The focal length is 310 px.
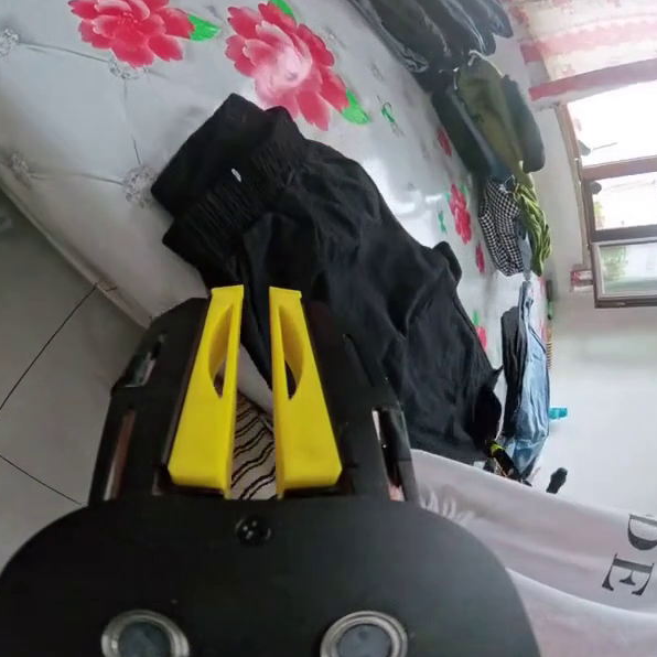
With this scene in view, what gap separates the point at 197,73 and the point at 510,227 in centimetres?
94.5

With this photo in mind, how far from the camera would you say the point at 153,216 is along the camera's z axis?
223 millimetres

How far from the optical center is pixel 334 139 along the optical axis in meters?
0.397

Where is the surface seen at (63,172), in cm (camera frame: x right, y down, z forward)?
(-21.1, -12.4, 16.7)

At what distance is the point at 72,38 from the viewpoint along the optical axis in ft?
0.428

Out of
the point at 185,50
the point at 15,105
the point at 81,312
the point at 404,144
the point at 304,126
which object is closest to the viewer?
the point at 15,105

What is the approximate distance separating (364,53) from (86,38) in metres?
0.526

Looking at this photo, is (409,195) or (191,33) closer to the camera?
(191,33)

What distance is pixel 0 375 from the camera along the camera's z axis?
62.6 centimetres

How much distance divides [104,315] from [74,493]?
69.5cm

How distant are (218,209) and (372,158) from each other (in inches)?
13.59

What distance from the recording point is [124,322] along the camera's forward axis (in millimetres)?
941

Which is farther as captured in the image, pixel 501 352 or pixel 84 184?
pixel 501 352

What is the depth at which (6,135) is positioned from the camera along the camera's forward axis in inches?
5.02

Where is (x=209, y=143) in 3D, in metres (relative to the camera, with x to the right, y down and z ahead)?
(-0.099, -0.162, 0.226)

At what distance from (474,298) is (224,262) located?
77.8 centimetres

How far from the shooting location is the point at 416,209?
1.881ft

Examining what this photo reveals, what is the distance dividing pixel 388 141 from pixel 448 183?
289 millimetres

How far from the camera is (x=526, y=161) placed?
0.677 metres

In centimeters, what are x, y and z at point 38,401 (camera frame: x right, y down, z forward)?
(-94.2, 28.8, 72.1)

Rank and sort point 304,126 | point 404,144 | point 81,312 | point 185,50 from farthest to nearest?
1. point 81,312
2. point 404,144
3. point 304,126
4. point 185,50

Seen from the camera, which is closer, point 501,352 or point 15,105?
point 15,105

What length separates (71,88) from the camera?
14.7 centimetres
